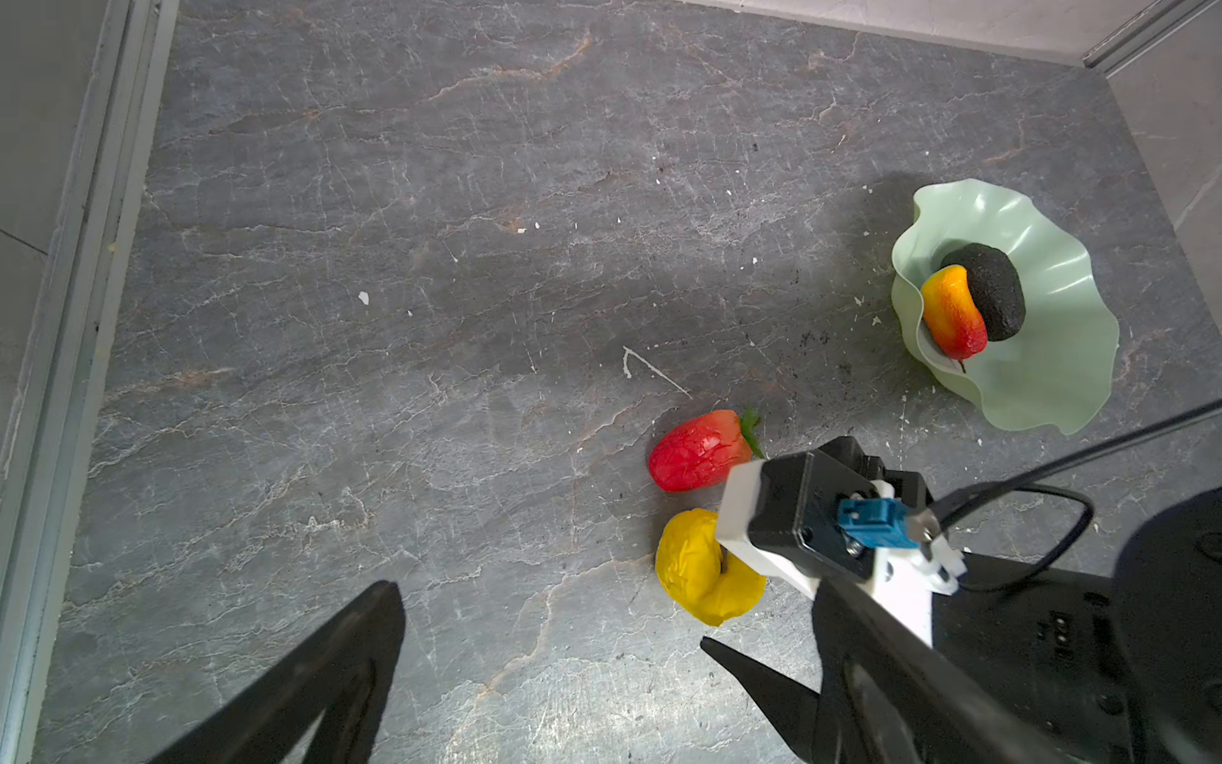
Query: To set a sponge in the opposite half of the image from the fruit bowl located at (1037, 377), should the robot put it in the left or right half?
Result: left
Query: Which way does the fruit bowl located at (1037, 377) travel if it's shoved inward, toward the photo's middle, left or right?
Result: left
